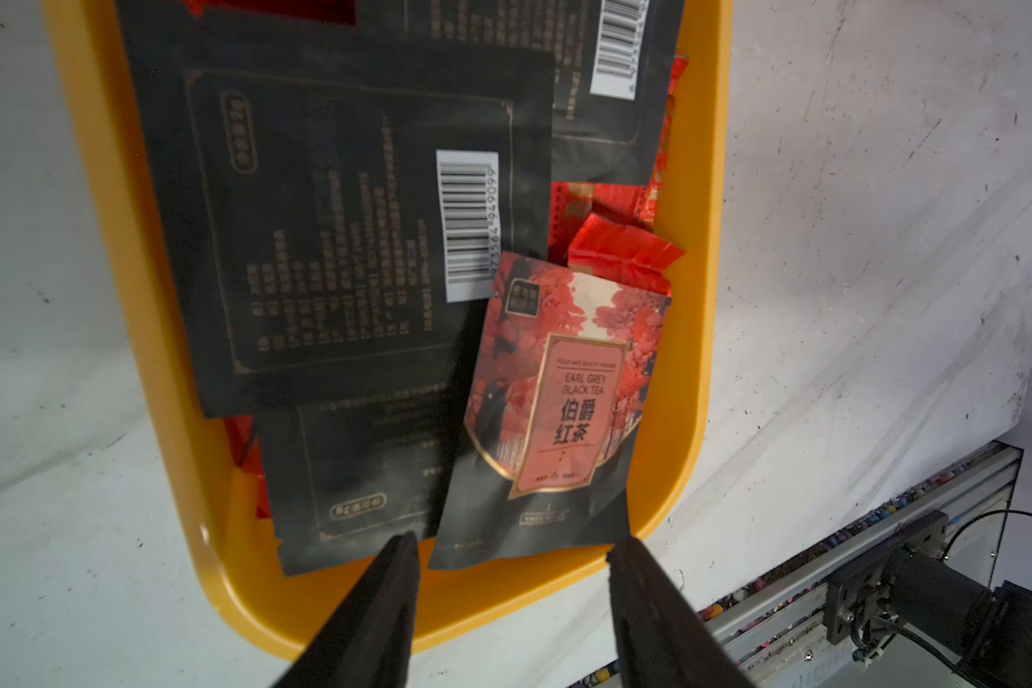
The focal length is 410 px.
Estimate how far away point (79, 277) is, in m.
0.13
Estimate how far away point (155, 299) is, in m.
0.08
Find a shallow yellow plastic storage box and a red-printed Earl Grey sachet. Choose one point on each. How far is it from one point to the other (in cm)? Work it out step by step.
Shallow yellow plastic storage box: at (278, 609), depth ≈ 10.8 cm
Red-printed Earl Grey sachet: at (567, 353), depth ≈ 12.5 cm
Difference across the image ≈ 10.1 cm
Depth difference = 12.5 - 10.8 = 1.7 cm
Distance = sqrt(difference across the image^2 + depth difference^2) = sqrt(10.1^2 + 1.7^2) = 10.2 cm
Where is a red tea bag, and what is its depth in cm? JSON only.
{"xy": [616, 252], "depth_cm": 13.5}
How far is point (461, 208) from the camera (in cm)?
10.3
